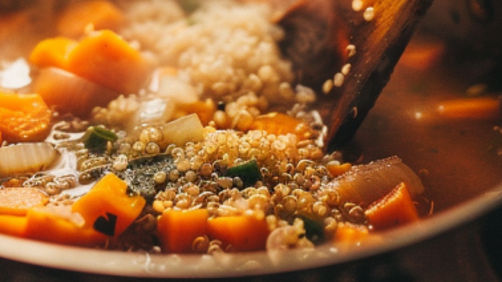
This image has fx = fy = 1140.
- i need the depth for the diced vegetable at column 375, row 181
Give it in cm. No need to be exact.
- 38 cm
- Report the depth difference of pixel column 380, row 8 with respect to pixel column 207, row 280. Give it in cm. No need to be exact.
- 13 cm
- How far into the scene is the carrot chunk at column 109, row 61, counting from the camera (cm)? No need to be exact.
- 43 cm
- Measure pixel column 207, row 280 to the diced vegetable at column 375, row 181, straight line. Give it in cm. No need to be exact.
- 13 cm
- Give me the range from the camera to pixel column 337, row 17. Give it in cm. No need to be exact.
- 42 cm
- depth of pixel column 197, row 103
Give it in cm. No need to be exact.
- 41 cm
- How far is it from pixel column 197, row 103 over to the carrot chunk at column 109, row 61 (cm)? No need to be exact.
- 4 cm
